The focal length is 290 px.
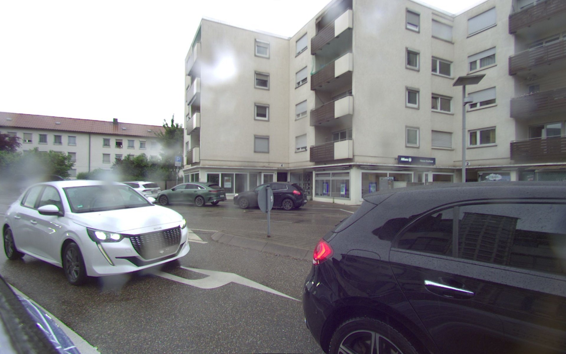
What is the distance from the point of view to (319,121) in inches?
850

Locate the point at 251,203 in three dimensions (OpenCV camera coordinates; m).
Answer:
(-1.50, 1.50, 16.20)

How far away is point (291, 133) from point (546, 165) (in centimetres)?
1777

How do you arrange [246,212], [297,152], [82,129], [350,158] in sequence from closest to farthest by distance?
[246,212], [350,158], [297,152], [82,129]

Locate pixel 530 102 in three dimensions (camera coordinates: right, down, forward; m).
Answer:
(15.77, -4.45, 18.42)

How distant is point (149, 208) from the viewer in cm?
508

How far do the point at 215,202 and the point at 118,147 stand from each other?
42812 millimetres

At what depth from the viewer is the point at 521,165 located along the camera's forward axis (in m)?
19.0

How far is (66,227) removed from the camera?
4249mm

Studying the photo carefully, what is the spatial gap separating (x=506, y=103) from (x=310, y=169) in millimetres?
14177

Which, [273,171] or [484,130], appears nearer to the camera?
[484,130]

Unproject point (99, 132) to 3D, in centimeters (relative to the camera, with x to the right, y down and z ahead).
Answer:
(-3087, -738, 5076)

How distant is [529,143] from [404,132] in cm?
732

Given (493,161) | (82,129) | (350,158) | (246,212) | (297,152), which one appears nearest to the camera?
(246,212)

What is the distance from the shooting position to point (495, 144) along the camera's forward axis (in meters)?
20.6

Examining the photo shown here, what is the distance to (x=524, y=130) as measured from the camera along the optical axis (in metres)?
20.0

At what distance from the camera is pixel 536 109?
59.6 ft

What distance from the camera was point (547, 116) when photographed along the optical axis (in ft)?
62.8

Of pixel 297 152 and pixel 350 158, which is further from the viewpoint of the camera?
pixel 297 152

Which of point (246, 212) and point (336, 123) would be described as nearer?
point (246, 212)

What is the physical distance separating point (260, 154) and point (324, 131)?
5939mm

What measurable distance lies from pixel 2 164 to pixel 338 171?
114ft

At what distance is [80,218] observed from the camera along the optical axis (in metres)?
4.14
